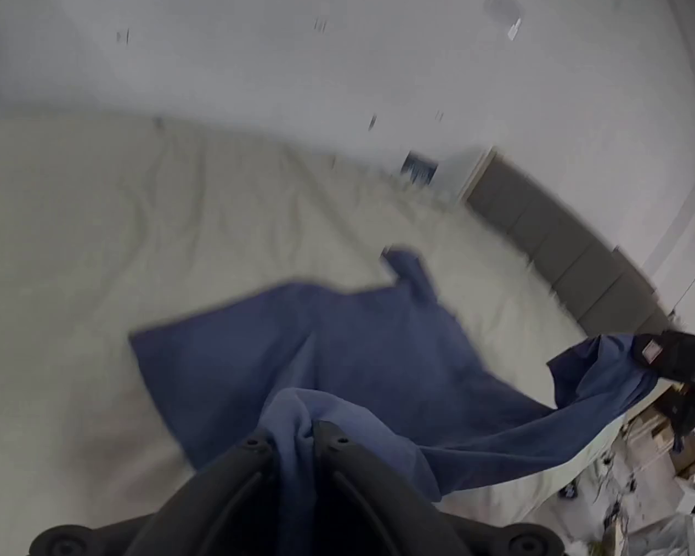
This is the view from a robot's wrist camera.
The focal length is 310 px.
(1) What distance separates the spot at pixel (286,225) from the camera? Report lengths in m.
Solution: About 0.530m.
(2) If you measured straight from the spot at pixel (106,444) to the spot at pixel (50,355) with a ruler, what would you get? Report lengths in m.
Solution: It comes to 0.104m.
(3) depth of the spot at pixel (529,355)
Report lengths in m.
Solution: I'd say 0.636m.
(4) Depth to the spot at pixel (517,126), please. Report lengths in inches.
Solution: 53.0in or so.
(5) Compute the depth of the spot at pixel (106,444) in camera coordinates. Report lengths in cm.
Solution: 17.0cm or so.
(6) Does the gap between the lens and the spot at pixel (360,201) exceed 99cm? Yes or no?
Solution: No.
